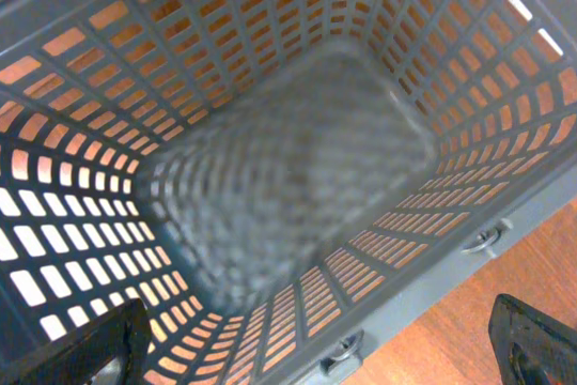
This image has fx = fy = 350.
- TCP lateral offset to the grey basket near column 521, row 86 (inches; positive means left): -6.7
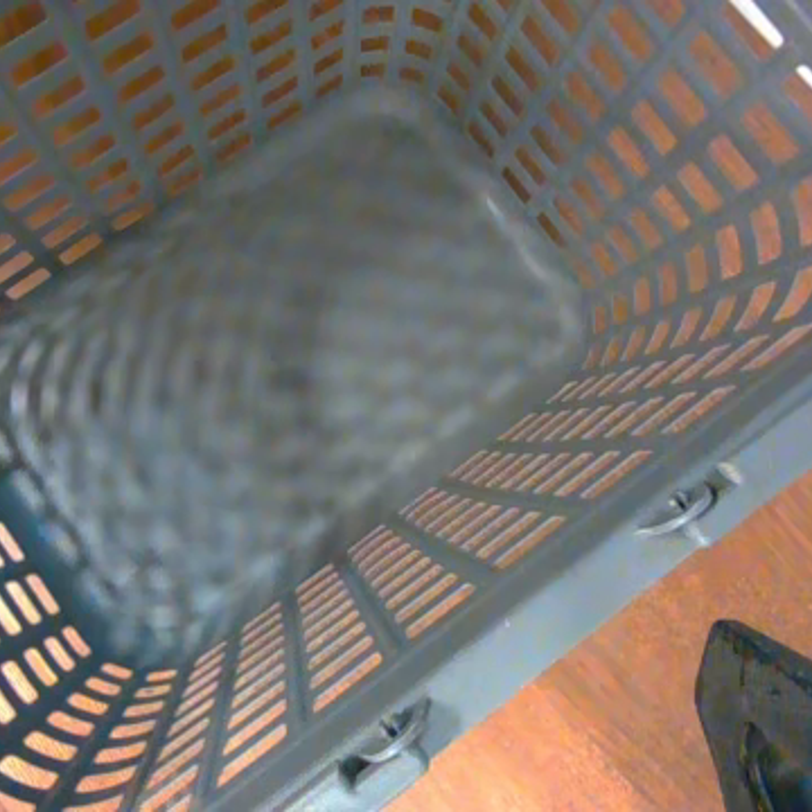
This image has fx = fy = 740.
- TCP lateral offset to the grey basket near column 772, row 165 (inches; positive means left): -6.6
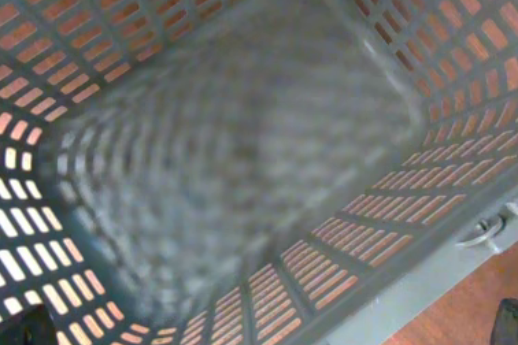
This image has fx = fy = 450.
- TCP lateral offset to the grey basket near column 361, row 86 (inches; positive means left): -3.4
